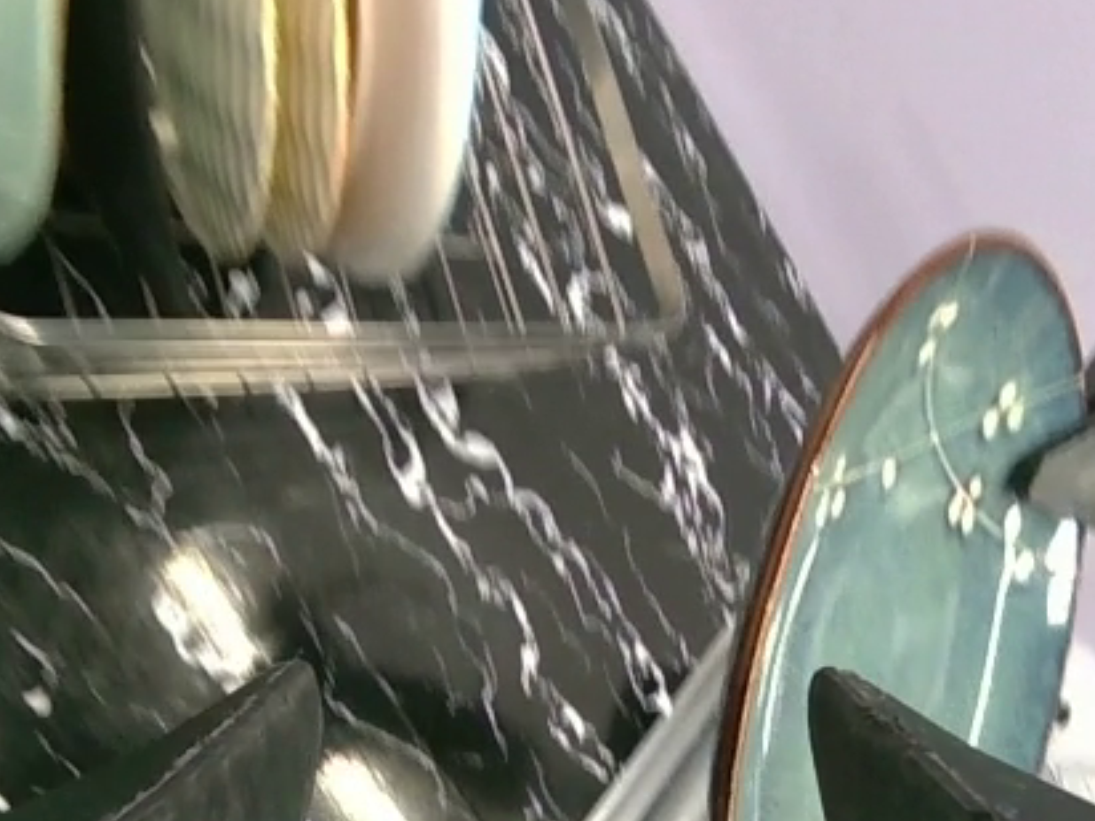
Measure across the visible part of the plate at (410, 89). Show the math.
Physical size ≈ 3.5 cm
Edges: (358, 86), (474, 93)
Apparent size = √((474 − 358)² + (93 − 86)²) = 116 px
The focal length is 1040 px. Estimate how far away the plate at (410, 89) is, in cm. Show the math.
Distance from the camera = focal length × physical size ÷ apparent size = 1040 × 3.5 ÷ 116 = 31.4 cm
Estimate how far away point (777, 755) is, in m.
0.198
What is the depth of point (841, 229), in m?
0.783
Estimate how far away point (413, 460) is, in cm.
48.2
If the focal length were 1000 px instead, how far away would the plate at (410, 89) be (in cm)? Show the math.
Distance from the camera = focal length × physical size ÷ apparent size = 1000 × 3.5 ÷ 116 = 30.2 cm
